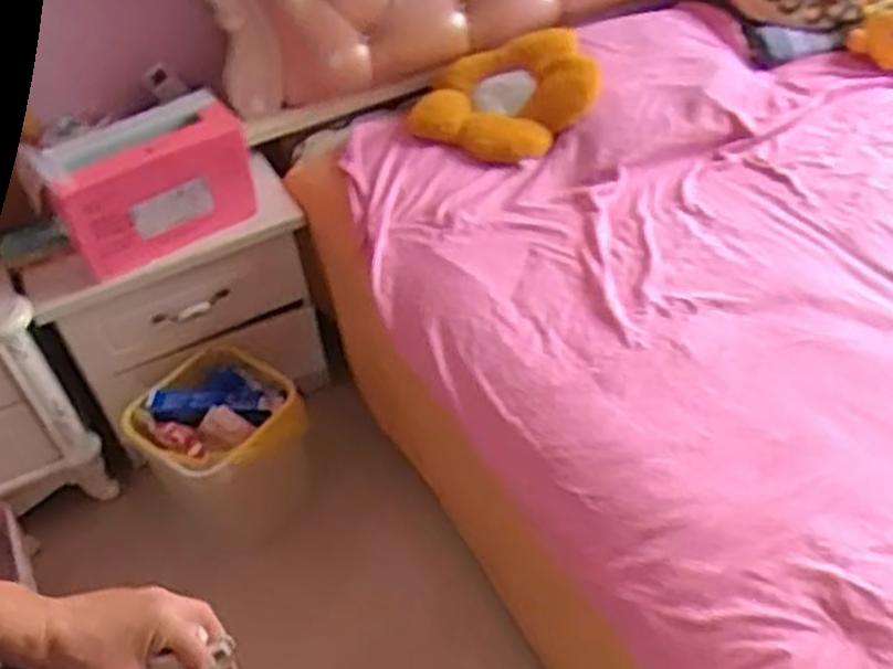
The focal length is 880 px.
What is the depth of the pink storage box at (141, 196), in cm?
145.5
